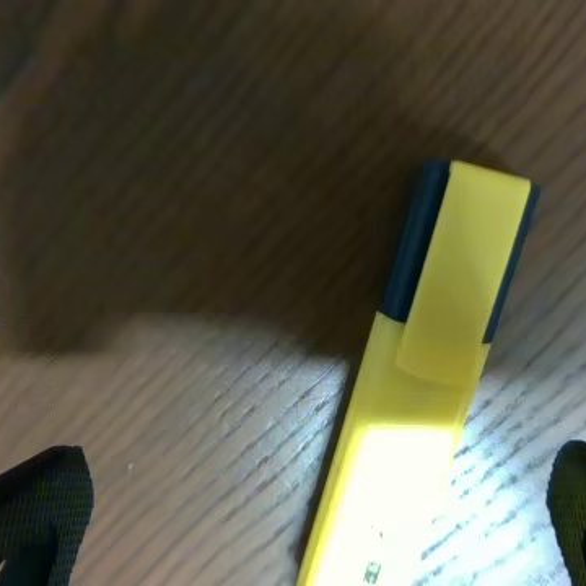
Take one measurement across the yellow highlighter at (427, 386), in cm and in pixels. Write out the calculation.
Actual span ≈ 2.4 cm
Endpoints: (360, 366), (473, 400)
Apparent span = √((473 - 360)² + (400 - 366)²) = 118 px
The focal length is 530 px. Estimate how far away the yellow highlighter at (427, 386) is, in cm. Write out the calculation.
Distance = focal length × actual span / apparent span = 530 × 2.4 / 118 = 10.8 cm
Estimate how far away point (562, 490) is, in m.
0.09
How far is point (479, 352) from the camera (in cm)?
10.6
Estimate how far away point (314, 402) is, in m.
0.12
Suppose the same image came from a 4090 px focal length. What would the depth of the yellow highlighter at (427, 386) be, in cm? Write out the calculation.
Distance = focal length × actual span / apparent span = 4090 × 2.4 / 118 = 83.2 cm
